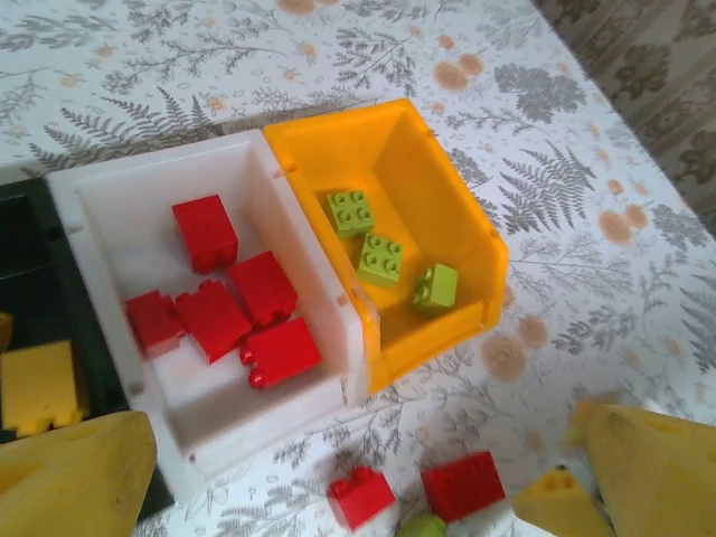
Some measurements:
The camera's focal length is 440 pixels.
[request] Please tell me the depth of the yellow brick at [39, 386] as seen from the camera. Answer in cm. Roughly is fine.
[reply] 23
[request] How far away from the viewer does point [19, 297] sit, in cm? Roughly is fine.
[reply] 27
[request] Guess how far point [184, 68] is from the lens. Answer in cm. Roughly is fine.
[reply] 37
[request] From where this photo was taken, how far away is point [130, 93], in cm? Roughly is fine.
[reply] 35
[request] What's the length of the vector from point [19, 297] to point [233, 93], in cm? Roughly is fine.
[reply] 23
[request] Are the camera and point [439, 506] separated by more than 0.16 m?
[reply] Yes
